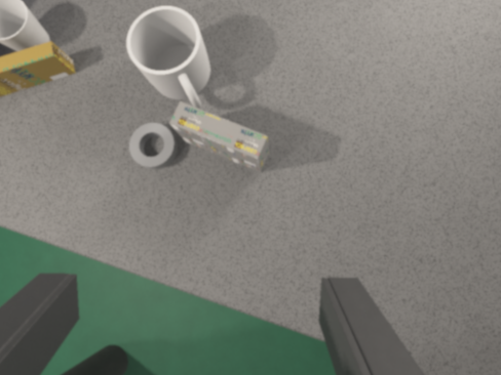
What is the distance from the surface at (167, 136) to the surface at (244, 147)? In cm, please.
12.4

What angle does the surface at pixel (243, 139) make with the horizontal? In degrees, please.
0

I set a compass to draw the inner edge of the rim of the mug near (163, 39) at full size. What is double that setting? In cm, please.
7.6

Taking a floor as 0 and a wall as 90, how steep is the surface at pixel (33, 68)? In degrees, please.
89

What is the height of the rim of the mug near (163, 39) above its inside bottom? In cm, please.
8.1

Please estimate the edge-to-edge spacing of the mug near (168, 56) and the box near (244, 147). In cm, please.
0.9

